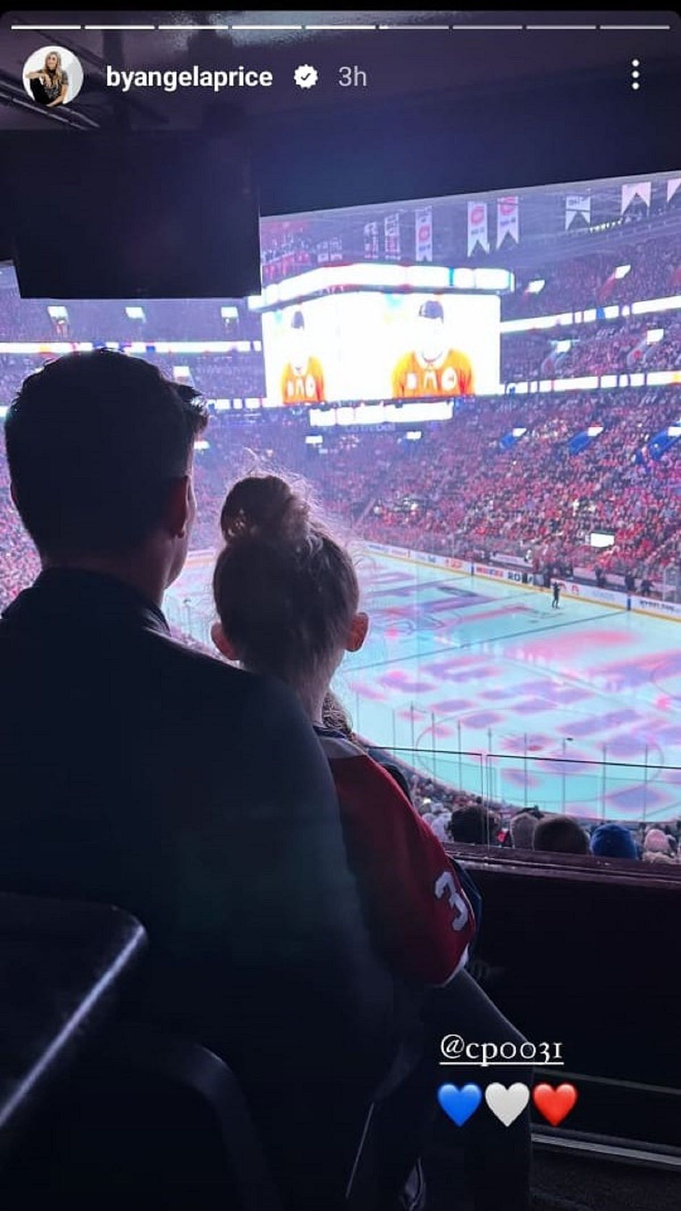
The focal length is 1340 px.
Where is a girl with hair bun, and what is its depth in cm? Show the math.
Pixel: (307, 649)
Opposite edges: (241, 482), (445, 980)
Span in the image = √((445 - 241)² + (980 - 482)²) = 538 px
Real span ≈ 60.9 cm
Distance from the camera = focal length × real span / span in the image = 1340 × 60.9 / 538 = 151.7 cm
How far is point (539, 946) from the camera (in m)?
1.96
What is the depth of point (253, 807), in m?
1.19
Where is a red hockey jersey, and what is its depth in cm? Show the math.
Pixel: (400, 871)
Opposite edges: (337, 733), (449, 980)
Span in the image = √((449 - 337)² + (980 - 733)²) = 271 px
Real span ≈ 28.6 cm
Distance from the camera = focal length × real span / span in the image = 1340 × 28.6 / 271 = 141.4 cm
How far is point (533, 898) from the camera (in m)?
1.97
